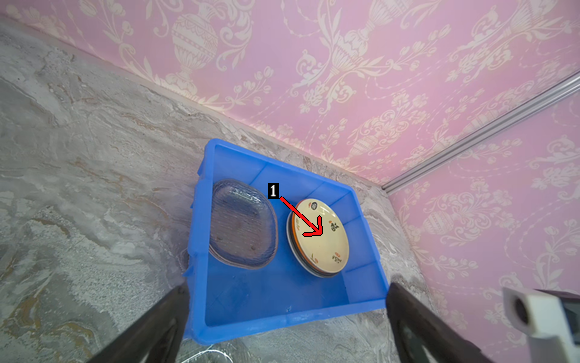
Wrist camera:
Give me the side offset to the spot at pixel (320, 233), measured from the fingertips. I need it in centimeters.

right 7.3

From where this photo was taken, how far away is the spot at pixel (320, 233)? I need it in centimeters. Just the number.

45.3

